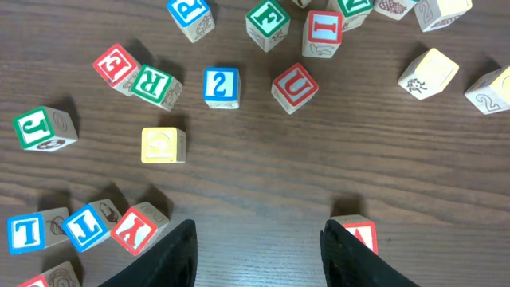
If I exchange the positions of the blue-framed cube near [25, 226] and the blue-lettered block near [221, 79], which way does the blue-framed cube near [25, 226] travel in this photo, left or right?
right
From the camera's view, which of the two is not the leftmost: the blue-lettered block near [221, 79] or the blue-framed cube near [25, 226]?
the blue-lettered block
